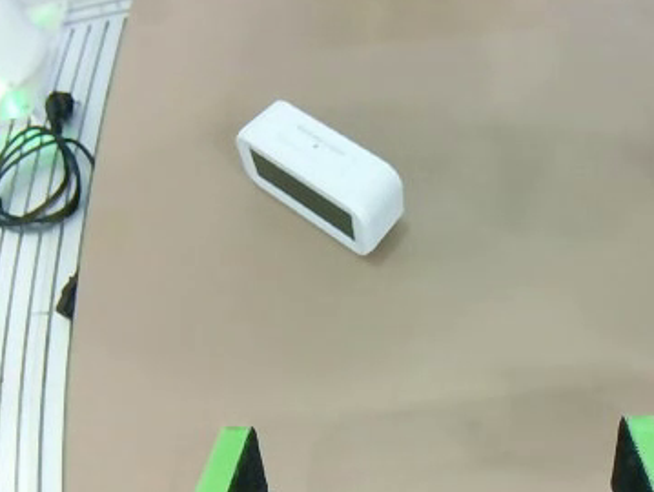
Depth to the spot at column 190, row 288, please. Say it as you would aloud.
twenty-one inches
Guess how far the spot at column 270, row 75 is from the lens. Say it as you would aloud.
twenty-five inches
How far does the spot at column 163, row 4 lie from the point of view of this shot? Say it as you would aloud.
twenty-eight inches
Can you estimate how far the spot at column 347, row 257 is from the spot at column 270, row 75? Say it as you would aloud.
nine inches
Please tell me the depth of the spot at column 560, row 425 as seen from the camera. Say it as you would aloud.
eighteen inches
How far apart are the spot at column 560, row 425 and the spot at column 334, row 214 in real space, point to point? Say it as you would aloud.
nine inches
How far off is the spot at column 347, row 257 from whoever took this picture? Say it as you would aloud.
twenty-one inches
